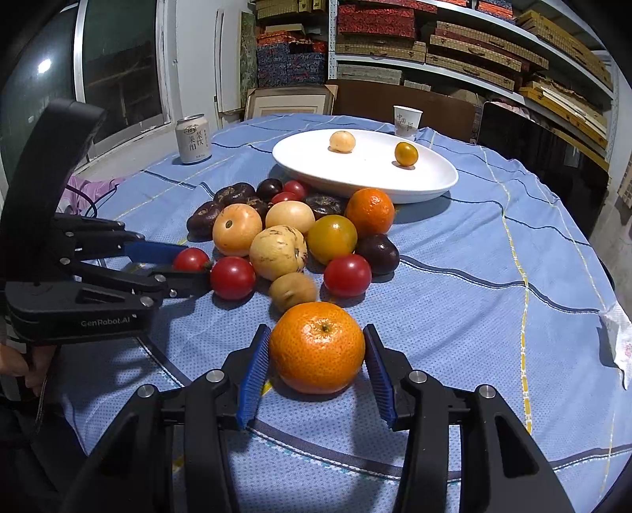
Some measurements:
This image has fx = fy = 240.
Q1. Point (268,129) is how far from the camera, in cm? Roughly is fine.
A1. Point (268,129) sits about 54cm away.

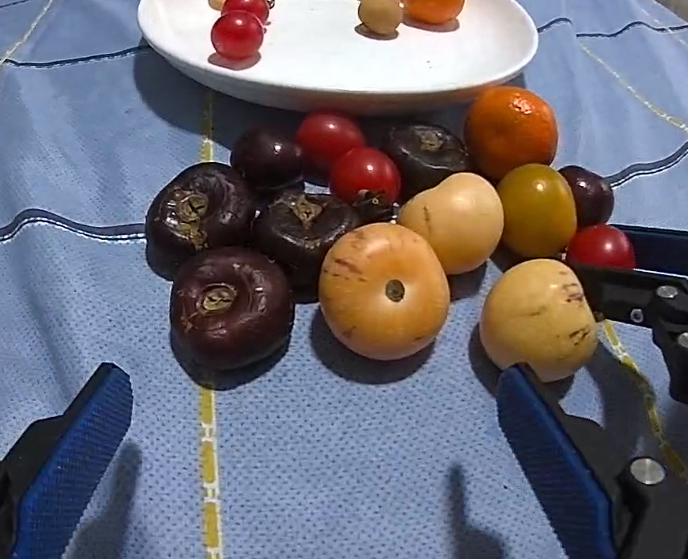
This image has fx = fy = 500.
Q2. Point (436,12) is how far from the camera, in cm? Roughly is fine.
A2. Point (436,12) sits about 30cm away.

